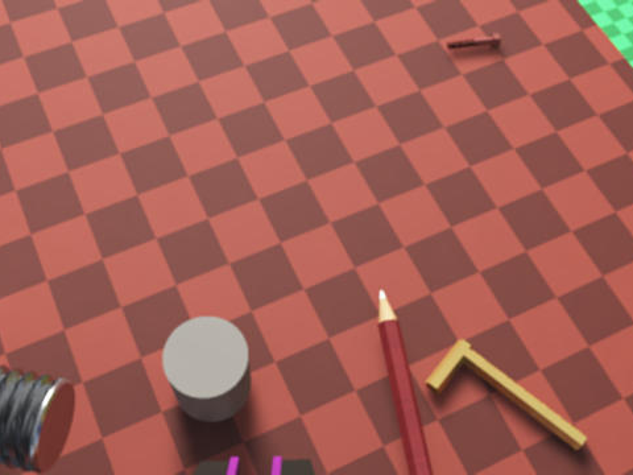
1. Quick one: the cap at (209, 368) nearer the lens than the point at (157, 118)?
yep
2. Quick one: the point at (439, 96) nearer the lens than the hex key at (504, 387)?
nope
3. Quick one: the point at (127, 261) nearer the lens than the bolt at (489, 40)?
yep
4. Quick one: the point at (518, 454) nearer the lens than the point at (165, 182)?
yep
5. Quick one: the point at (181, 363) nearer the lens than the point at (194, 141)?
yep
6. Calculate the distance from the hex key at (504, 387) to the bolt at (489, 40). A rough figure will do. Reply in plain English.
6 in or so.
